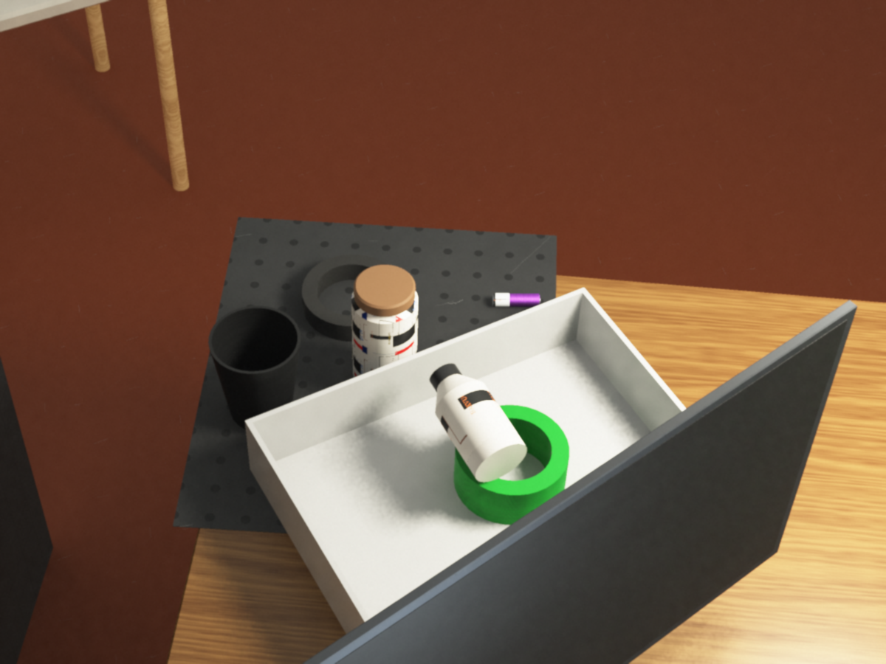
<question>What's the length of the vector from the surface at 416,530 to the cup at 255,350?</question>
<answer>0.25 m</answer>
<question>Checking: how far is the jar at 383,318 from my camera right now?</question>
<answer>1.50 m</answer>
<question>What is the distance between the camera and the cup at 255,350?</question>
<answer>1.56 m</answer>
